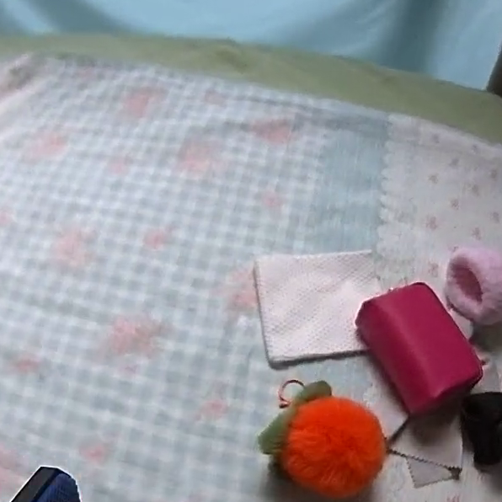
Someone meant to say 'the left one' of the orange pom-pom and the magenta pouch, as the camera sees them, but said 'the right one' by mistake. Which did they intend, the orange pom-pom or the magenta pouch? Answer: The orange pom-pom
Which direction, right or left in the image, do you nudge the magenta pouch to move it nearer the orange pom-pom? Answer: Left
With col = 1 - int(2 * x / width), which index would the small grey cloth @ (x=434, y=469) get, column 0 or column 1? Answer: Column 0
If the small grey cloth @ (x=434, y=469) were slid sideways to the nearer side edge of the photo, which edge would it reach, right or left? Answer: Right
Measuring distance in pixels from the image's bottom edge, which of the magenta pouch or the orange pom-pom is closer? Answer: The orange pom-pom
